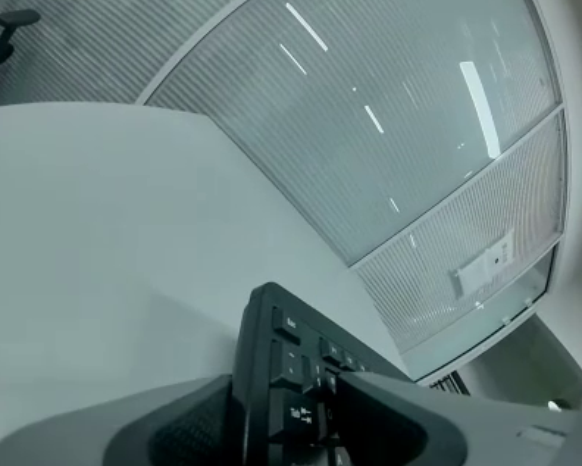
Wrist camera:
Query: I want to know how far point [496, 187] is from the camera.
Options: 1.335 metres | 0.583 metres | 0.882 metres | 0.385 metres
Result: 0.882 metres
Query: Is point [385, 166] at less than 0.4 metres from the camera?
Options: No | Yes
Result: No
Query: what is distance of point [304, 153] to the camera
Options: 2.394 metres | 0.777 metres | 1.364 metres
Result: 0.777 metres
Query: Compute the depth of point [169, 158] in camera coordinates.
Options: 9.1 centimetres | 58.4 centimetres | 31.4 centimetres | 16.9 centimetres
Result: 31.4 centimetres
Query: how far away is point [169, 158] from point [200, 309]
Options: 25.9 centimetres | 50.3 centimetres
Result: 25.9 centimetres
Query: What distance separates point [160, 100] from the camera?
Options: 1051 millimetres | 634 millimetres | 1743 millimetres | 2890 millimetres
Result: 634 millimetres
